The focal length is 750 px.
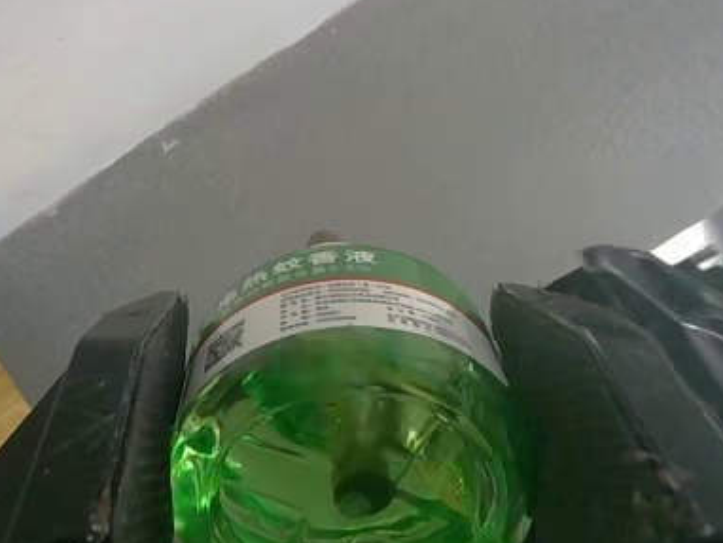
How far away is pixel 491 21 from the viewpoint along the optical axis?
616 millimetres

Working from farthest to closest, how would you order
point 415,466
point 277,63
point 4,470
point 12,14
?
1. point 277,63
2. point 12,14
3. point 415,466
4. point 4,470

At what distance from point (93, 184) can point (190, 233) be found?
9.2 centimetres

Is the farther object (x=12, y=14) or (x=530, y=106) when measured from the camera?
(x=530, y=106)

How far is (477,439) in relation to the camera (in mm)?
84

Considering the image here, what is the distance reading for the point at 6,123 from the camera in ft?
1.154

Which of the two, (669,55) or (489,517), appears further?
(669,55)

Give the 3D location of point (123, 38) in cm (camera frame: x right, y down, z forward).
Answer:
(-11.6, -11.4, 35.0)

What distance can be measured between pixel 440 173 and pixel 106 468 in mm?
610

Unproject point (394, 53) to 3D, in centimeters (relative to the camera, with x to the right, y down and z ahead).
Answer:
(2.6, -17.8, 61.2)

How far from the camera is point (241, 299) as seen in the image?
0.303 feet

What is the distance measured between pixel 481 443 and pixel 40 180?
1.593 ft

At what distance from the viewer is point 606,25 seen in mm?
643

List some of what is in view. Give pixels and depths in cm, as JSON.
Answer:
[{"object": "glowing green bottle", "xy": [341, 439], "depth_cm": 8.6}]

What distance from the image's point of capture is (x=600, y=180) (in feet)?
2.242

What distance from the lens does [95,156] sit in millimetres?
537

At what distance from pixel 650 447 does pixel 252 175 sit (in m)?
0.582

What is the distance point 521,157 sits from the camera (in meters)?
0.664
